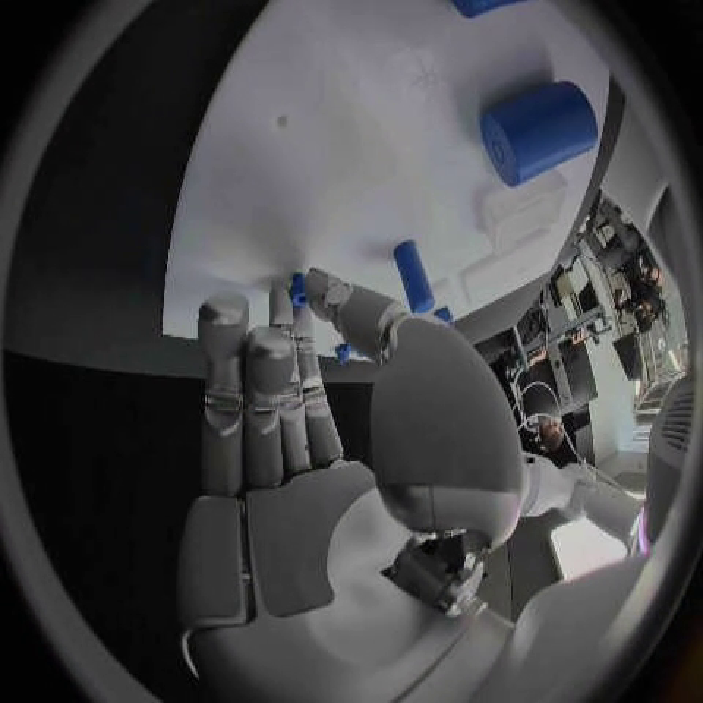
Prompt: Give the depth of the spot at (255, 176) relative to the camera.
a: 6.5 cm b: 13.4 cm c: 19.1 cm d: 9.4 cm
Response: a: 6.5 cm

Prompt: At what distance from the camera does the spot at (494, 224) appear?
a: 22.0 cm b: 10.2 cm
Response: b: 10.2 cm

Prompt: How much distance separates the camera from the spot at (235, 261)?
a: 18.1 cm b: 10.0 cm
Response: b: 10.0 cm

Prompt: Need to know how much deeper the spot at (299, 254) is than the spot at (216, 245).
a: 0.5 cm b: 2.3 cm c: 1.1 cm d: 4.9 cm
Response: b: 2.3 cm

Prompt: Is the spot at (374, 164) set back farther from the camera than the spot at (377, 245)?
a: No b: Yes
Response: a: No

